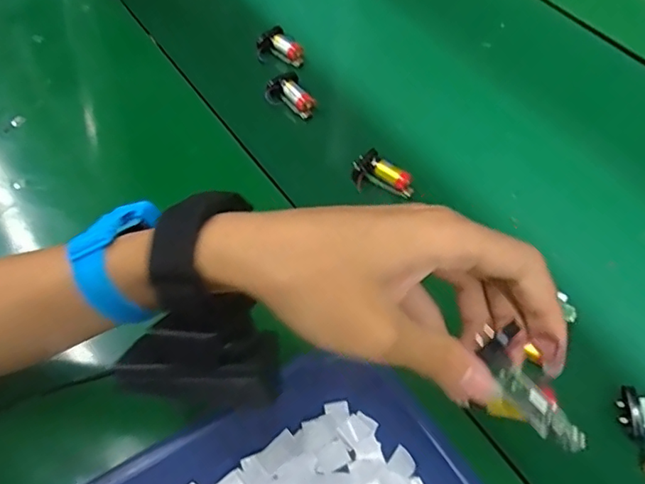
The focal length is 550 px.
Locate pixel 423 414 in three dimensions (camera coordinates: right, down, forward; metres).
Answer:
(0.066, 0.113, 0.366)

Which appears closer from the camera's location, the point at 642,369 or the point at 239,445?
the point at 239,445

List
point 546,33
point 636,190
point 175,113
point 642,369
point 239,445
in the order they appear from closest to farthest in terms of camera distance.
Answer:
point 239,445, point 642,369, point 636,190, point 546,33, point 175,113

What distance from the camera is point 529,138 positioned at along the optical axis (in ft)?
1.89

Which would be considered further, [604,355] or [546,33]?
[546,33]

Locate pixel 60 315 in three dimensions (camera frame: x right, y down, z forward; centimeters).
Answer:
(-13.6, 3.8, 27.7)

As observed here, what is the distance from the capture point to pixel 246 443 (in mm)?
336

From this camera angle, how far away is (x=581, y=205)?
1.763 feet

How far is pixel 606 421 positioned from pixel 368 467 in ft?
0.56

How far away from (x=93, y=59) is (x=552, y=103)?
527 mm

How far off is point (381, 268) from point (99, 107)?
0.60 m

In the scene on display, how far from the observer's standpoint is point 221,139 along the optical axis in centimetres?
80.3

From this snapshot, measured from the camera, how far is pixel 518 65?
59.3 cm

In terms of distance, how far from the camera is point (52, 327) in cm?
28.4

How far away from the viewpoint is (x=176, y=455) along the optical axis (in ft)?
1.04

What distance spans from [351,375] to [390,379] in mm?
28

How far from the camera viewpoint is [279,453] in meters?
0.34

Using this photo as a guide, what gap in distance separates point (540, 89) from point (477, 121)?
0.07m

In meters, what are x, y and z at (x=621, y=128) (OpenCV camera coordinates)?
(0.289, -0.110, 0.551)

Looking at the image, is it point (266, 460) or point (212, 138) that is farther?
point (212, 138)

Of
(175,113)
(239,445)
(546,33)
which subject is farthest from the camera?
(175,113)

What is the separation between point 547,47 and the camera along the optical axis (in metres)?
0.58

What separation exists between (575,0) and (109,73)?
1.812ft
